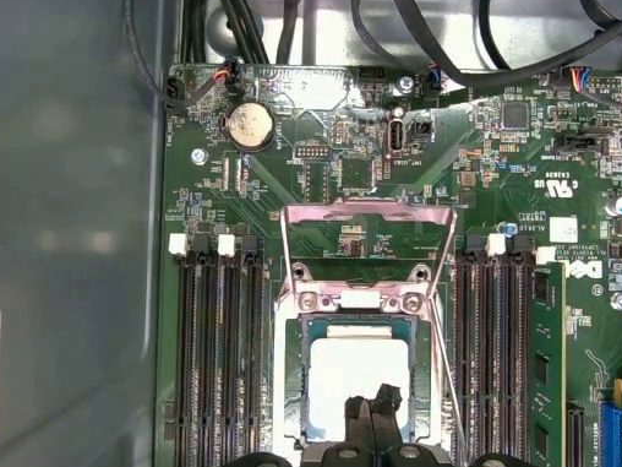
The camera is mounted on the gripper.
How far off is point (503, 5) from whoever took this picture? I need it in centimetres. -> Maybe 23.5 centimetres.
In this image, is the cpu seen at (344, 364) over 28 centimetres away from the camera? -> no
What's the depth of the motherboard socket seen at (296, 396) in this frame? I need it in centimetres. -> It's roughly 22.1 centimetres from the lens.
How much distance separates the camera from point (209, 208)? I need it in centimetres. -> Roughly 22.6 centimetres from the viewpoint.
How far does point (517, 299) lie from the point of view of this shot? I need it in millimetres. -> The depth is 214 millimetres.
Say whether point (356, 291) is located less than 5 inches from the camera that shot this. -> no
